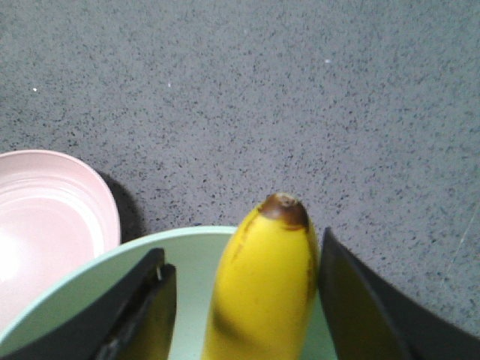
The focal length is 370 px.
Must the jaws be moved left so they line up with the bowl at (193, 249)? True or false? True
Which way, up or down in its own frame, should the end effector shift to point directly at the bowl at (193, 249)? Down
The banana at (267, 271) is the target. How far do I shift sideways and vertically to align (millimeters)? 6 mm right, then 1 mm up
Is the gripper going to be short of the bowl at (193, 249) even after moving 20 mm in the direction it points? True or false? True
